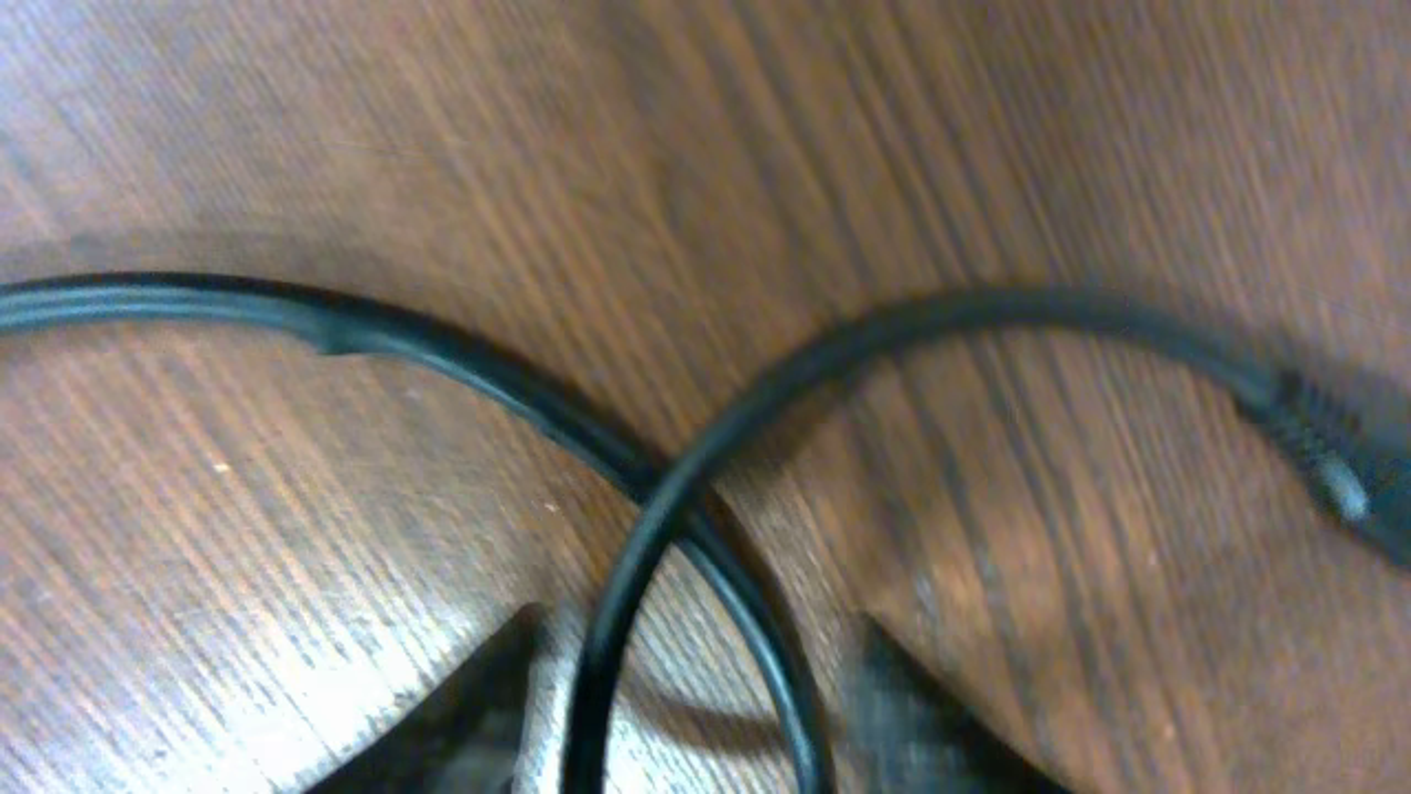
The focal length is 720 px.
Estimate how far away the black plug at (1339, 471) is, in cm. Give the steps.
Actual span ≈ 1.3 cm
Edge pixels: (1317, 498), (1373, 432)
Span in pixels = √((1373 − 1317)² + (498 − 432)²) = 87 px
Depth = focal length × actual span / span in pixels = 720 × 1.3 / 87 = 10.8 cm
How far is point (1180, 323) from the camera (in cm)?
10.1
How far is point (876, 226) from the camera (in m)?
0.09
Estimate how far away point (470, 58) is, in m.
0.08
